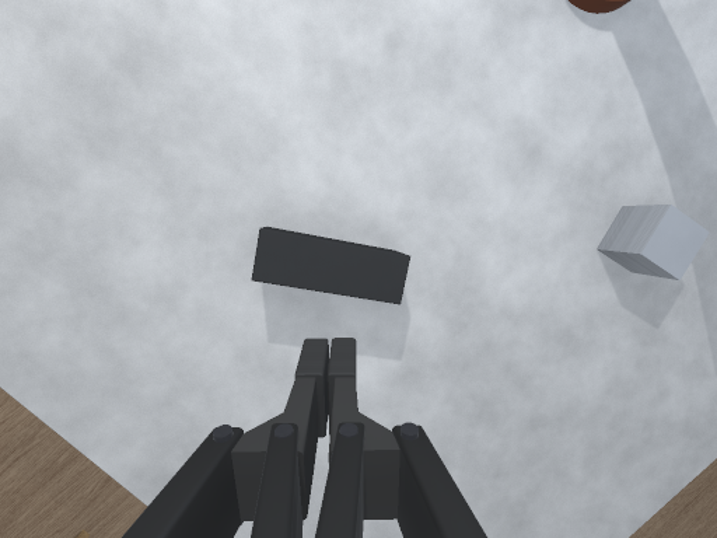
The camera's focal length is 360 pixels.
### How far is the cube at (653, 240) from me, looking through this camera? Give it in mm.
roughly 284 millimetres

### So how far away from us is the block at (329, 265) in this picture? Give it in mm.
roughly 247 millimetres

### depth from camera for the spot at (328, 308)
Give it in mm.
roughly 301 millimetres

### What's the camera's distance to the spot at (74, 505)? Give it in mm.
roughly 1191 millimetres

### What distance separates the spot at (562, 157) from the camera? Give it in mm.
roughly 312 millimetres

### State how much farther from the camera the spot at (481, 367) is than the spot at (331, 111). Give it in mm.
roughly 49 millimetres

### Taking 140 millimetres as the threshold, is the spot at (580, 377) beyond it from the camera? Write 1 for yes and 0 for no.
1

### what depth is the spot at (455, 449) at
Give it in mm.
roughly 337 millimetres

